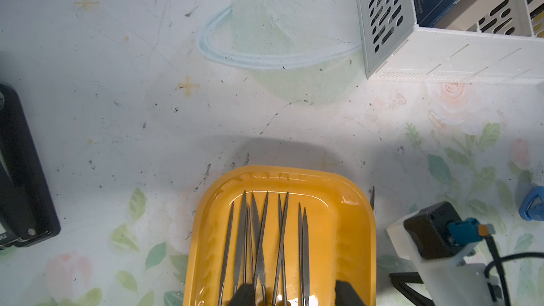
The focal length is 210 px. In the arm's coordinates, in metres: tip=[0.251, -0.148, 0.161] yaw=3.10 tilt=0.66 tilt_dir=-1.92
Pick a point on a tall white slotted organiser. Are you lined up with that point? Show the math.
Tall white slotted organiser: pixel (472, 60)
Where the gripper would land if lowered vertically: (264, 235)
Offset right in the image ~ 0.260 m
Offset up in the image ~ 0.205 m
Image right, in the arm's axes = (cos(yaw), sin(yaw)) = (cos(3.10), sin(3.10)) = (-0.999, 0.042)
Image up, in the arm's axes = (-sin(yaw), cos(yaw)) = (-0.042, -0.999)
Move = offset right * image right + offset up * image up = 0.260 * (-0.999, 0.042) + 0.205 * (-0.042, -0.999) = (-0.268, -0.194) m
New position = tip + move = (0.251, -0.148) + (-0.268, -0.194) = (-0.017, -0.342) m
Length of the move = sqrt((-0.268)**2 + (-0.194)**2) = 0.331 m
Lined up (within 0.02 m)? 0.331 >= 0.02, so no
